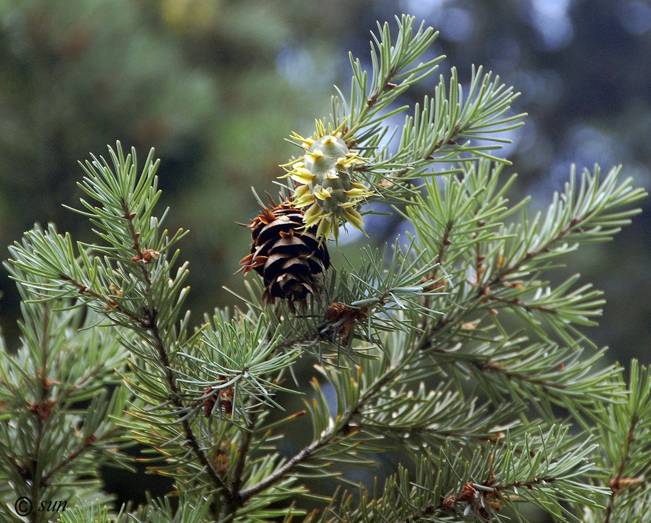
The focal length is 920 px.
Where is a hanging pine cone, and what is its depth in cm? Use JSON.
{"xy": [285, 255], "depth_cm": 47.1}
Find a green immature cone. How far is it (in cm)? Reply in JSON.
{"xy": [328, 185], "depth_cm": 45.9}
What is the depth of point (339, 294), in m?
0.490
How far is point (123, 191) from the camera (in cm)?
45.4
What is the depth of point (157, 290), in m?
0.473
